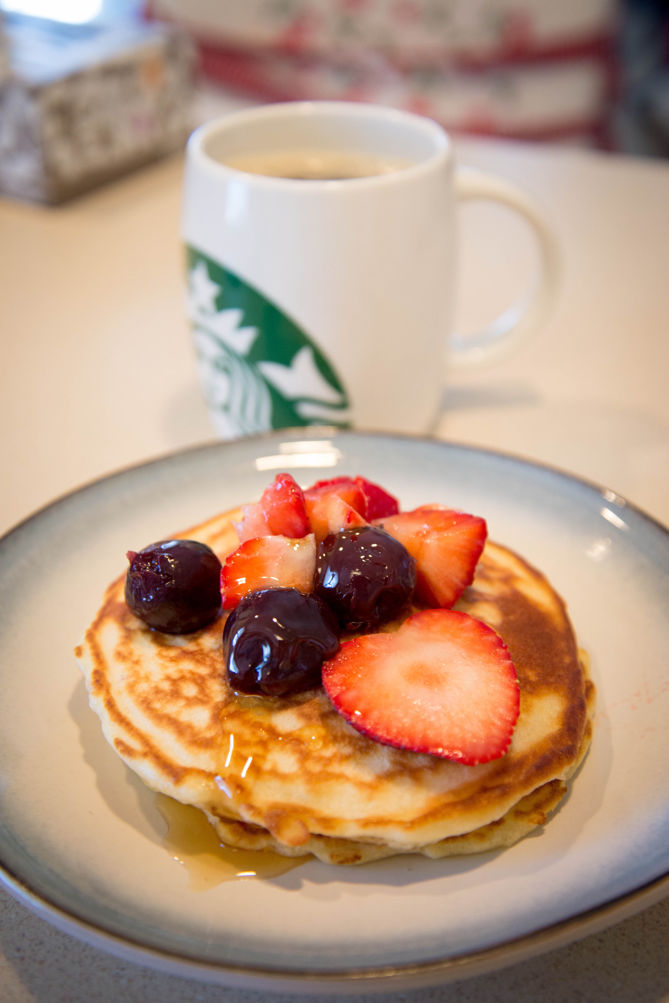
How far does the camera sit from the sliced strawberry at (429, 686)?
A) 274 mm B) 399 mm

A) 274 mm

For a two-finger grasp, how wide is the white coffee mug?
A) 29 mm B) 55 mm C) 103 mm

C) 103 mm

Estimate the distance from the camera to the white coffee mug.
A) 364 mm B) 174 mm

A) 364 mm

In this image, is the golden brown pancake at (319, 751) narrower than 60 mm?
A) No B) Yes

A) No

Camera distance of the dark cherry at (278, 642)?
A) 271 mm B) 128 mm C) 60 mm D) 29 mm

A) 271 mm

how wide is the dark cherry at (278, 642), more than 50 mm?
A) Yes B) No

B) No

